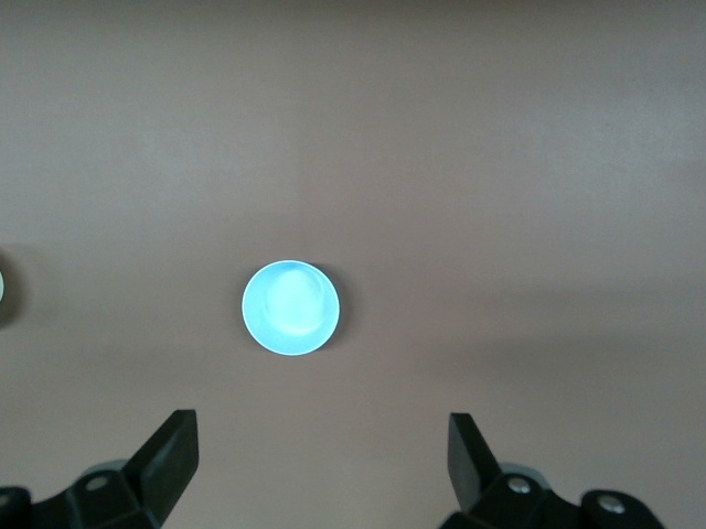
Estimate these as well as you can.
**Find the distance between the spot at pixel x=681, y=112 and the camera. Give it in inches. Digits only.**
20.4

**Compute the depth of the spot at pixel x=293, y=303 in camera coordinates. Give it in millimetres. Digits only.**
565

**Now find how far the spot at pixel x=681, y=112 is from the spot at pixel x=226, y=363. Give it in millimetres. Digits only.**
661

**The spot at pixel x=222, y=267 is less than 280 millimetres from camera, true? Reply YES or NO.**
NO

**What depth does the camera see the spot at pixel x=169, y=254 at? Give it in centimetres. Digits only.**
56.2

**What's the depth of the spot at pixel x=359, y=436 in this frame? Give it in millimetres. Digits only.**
589

